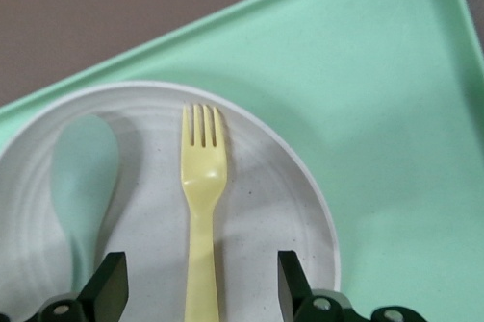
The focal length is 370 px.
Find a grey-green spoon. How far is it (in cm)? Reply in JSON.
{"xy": [85, 177], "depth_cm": 19.2}
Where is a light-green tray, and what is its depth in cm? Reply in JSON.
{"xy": [379, 80], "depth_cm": 19.6}
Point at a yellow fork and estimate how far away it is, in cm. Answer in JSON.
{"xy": [203, 207], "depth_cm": 20.4}
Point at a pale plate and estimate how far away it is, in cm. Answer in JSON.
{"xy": [287, 197], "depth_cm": 20.2}
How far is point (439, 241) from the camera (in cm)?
20.4
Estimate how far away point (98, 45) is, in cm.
21.1
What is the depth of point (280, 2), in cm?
19.6
